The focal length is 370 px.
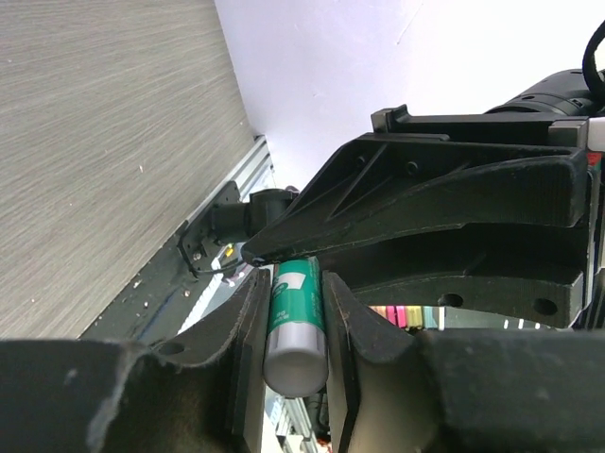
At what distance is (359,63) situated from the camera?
2.291 ft

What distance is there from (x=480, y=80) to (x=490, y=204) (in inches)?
26.14

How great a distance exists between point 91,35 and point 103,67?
3.2 cm

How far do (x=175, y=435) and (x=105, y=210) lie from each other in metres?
0.395

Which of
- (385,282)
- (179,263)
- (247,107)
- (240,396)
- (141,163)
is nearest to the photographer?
(240,396)

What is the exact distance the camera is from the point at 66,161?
1.142 ft

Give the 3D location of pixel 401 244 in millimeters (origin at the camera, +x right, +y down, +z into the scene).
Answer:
(44, 7, 168)

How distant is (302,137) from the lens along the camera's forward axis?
810 millimetres

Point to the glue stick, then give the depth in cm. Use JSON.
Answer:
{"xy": [295, 316], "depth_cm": 11.4}

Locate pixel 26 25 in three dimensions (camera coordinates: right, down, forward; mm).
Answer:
(-241, -177, 321)

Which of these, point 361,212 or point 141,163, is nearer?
point 361,212

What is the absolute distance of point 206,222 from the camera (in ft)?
1.844

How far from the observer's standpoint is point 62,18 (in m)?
0.354

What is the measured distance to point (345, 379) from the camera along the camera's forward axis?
7.4 cm

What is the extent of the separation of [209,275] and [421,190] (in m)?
0.481

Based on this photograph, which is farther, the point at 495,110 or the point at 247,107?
the point at 247,107

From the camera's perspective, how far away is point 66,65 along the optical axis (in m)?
0.355

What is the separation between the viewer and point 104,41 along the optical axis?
1.322 feet
